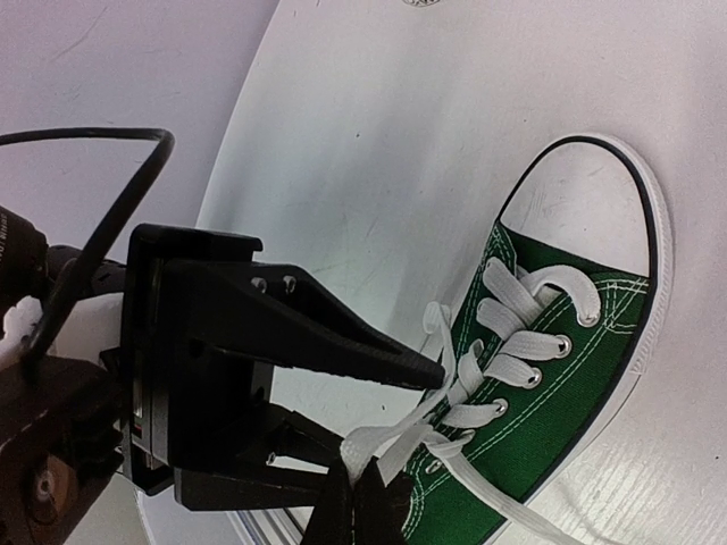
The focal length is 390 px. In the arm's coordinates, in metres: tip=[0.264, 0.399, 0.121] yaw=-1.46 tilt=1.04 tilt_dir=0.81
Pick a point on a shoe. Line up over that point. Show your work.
Shoe: at (553, 332)
Where the gripper would land: (363, 469)
Error right in the image ≈ 0.025 m
Error up in the image ≈ 0.038 m
Image right, in the arm's axes = (cos(yaw), sin(yaw)) = (cos(-1.46), sin(-1.46)) = (0.111, -0.994)
Image up, in the arm's axes = (-sin(yaw), cos(yaw)) = (0.994, 0.111)
Move = error right · image right + error up · image up = 0.025 · (0.111, -0.994) + 0.038 · (0.994, 0.111) = (0.041, -0.021) m
New position = tip + move = (0.264, 0.399) + (0.041, -0.021) = (0.305, 0.378) m
Distance to move = √(0.041² + (-0.021)²) = 0.046 m
Lined up already (within 0.02 m)? 0.046 ≥ 0.02, so no
